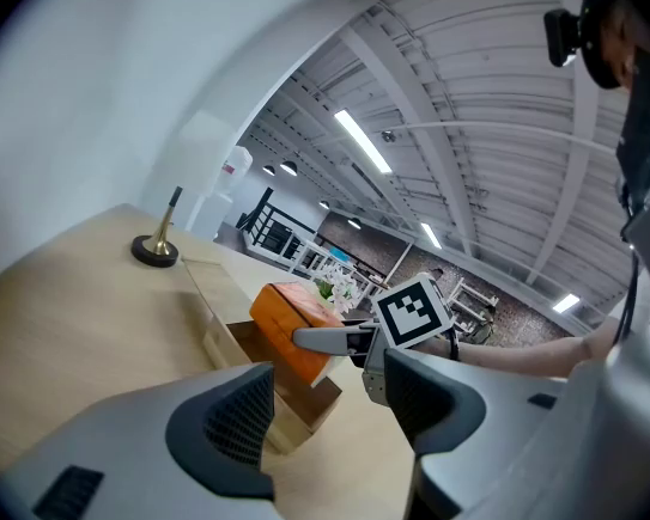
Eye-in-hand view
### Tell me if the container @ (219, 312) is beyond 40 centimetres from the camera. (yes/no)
no

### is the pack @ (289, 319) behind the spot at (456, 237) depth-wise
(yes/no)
no

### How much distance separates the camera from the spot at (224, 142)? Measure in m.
Close to 0.354 metres.

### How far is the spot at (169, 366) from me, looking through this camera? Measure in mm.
194 millimetres, roughly.

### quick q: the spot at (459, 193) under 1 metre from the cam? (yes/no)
no

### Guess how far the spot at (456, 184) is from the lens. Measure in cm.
Looks like 225.6 centimetres.

